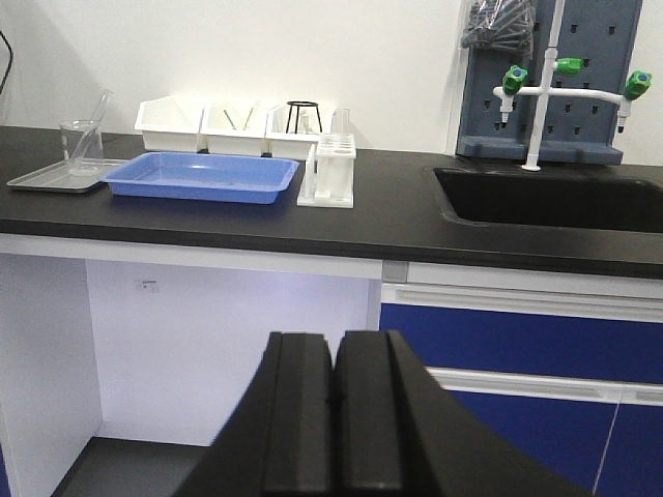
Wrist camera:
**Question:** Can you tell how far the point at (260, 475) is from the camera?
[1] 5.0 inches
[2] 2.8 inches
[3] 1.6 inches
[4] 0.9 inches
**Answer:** 2

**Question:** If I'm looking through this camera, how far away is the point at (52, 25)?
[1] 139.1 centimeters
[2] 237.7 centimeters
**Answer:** 1

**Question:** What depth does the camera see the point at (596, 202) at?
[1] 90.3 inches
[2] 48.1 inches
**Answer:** 2

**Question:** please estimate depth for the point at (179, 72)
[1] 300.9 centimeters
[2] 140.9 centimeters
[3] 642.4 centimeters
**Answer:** 2

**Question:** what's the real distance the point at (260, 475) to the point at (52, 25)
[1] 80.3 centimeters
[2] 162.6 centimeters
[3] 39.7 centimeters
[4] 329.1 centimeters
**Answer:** 2

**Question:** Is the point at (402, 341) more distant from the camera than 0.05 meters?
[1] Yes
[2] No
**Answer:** 1

